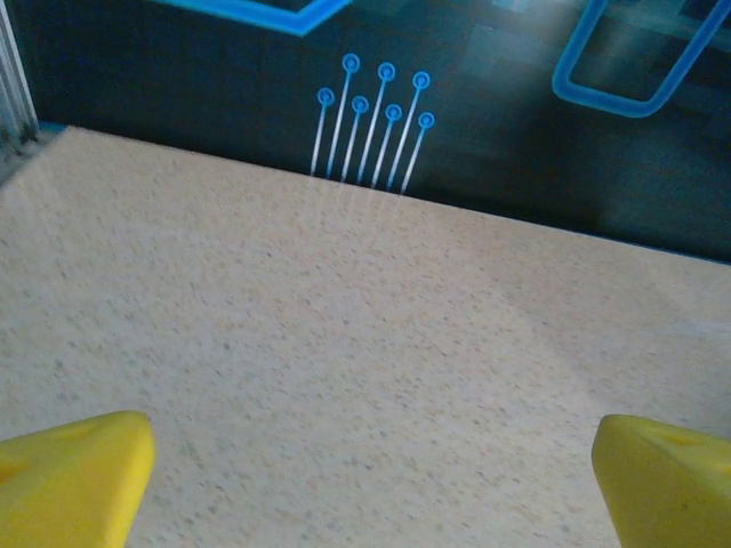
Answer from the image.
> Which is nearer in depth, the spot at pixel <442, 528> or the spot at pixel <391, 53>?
Looks like the spot at pixel <442, 528>.
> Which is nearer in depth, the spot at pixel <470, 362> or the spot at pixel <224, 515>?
Looks like the spot at pixel <224, 515>.
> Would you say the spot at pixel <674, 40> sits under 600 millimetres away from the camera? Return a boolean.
true
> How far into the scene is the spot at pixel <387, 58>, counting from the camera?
I'd estimate 443 millimetres.
